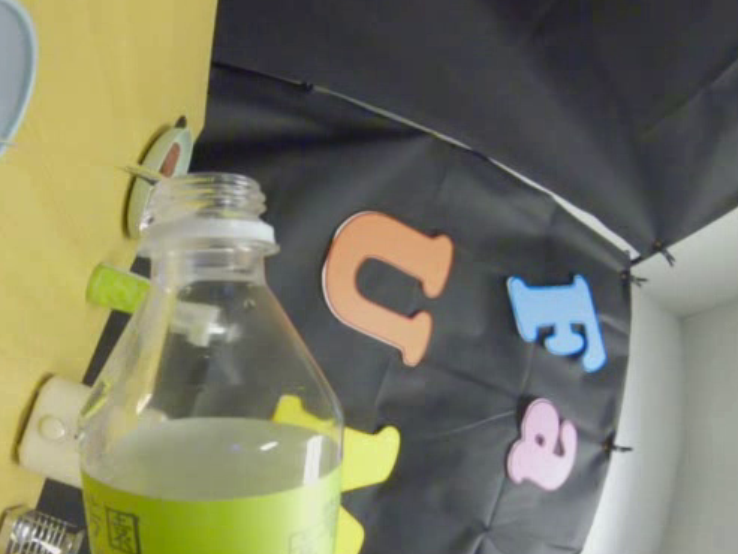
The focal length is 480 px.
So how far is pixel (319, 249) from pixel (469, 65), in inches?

25.5 in

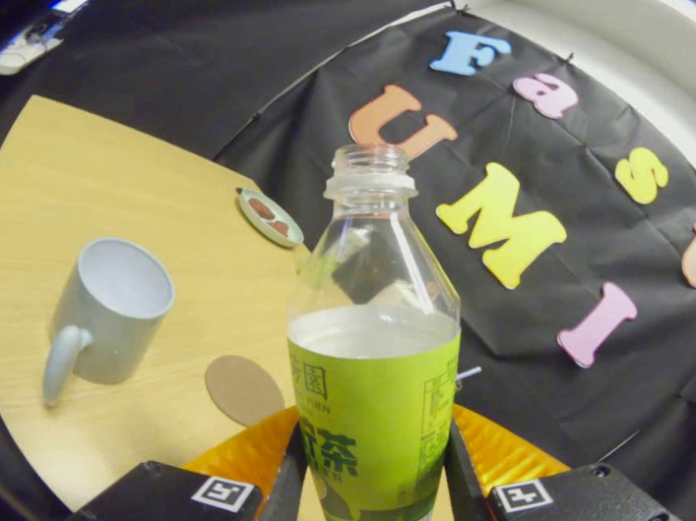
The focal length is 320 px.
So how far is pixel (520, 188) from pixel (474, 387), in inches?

26.2 in

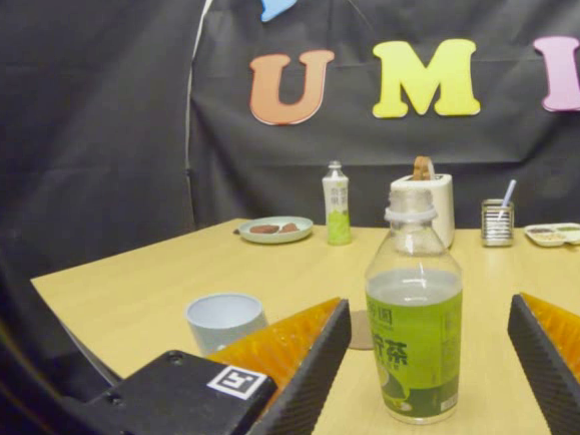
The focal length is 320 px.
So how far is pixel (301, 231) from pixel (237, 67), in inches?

31.7 in

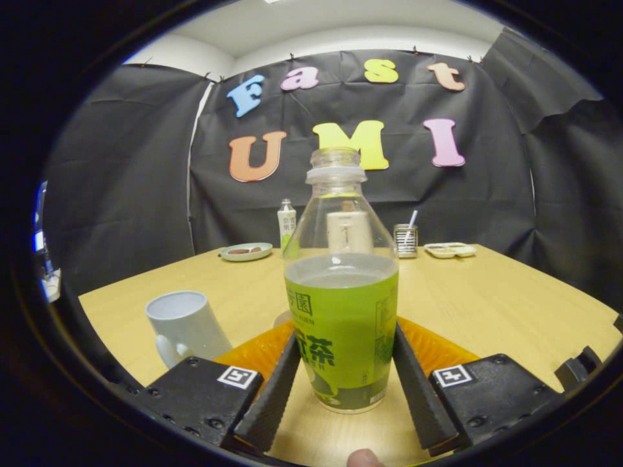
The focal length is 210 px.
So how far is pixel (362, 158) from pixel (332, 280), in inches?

33.1 in

